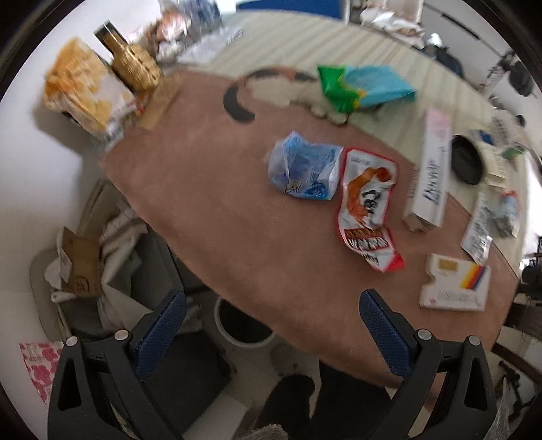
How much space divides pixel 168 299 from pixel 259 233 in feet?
0.529

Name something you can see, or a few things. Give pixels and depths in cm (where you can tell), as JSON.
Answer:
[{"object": "long white box", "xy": [430, 169], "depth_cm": 20.9}, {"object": "red-and-white snack packet", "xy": [369, 206], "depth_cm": 22.5}, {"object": "white bin", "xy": [242, 325], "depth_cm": 82.5}, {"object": "gold bottle", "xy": [134, 64]}, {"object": "black lid", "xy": [467, 162]}, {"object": "yellow snack bag", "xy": [85, 88]}]

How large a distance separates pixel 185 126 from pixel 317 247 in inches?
11.51

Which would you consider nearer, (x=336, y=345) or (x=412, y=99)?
(x=336, y=345)

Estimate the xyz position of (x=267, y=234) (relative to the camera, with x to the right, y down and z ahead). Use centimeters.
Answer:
(-0.6, 0.5, 25.2)

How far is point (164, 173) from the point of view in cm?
29.3

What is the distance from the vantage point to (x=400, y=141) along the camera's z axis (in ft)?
0.804

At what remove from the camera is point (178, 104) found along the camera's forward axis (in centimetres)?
32.1

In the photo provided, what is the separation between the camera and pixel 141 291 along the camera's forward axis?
22.81 inches

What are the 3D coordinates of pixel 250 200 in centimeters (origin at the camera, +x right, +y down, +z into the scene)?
(-2.8, -3.7, 26.2)

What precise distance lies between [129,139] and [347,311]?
493mm

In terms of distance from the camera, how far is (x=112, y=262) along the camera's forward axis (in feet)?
1.674

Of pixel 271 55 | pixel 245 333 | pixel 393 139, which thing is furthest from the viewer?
pixel 245 333

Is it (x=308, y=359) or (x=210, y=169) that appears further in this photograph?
(x=308, y=359)

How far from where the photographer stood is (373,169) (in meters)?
0.235

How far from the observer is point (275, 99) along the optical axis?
0.288m

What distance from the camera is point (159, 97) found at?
13.21 inches

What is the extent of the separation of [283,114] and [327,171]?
0.406 ft
